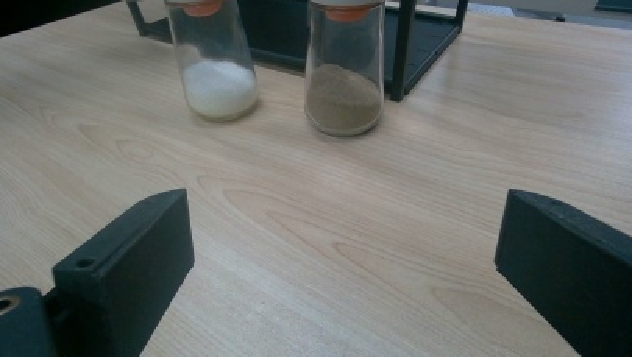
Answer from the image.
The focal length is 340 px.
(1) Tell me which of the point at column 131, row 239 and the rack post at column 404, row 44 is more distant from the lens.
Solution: rack post at column 404, row 44
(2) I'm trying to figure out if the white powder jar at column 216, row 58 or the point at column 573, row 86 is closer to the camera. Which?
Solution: white powder jar at column 216, row 58
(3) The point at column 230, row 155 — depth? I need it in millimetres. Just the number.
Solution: 263
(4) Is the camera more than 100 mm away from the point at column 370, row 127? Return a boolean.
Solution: true
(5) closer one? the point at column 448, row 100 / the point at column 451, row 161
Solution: point at column 451, row 161
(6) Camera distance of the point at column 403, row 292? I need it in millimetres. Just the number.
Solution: 174
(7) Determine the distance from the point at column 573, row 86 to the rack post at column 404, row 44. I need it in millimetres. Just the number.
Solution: 178
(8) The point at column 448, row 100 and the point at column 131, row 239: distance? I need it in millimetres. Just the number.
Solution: 300
